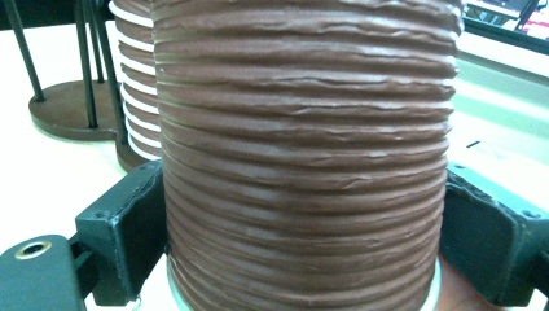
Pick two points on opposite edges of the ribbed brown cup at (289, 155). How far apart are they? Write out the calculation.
True span ≈ 6.2 cm
Edges: (163, 155), (444, 155)
Span in the image = 444 - 163 = 281 px
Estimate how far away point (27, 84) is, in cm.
29.8
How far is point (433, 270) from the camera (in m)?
0.070
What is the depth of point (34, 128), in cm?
24.5
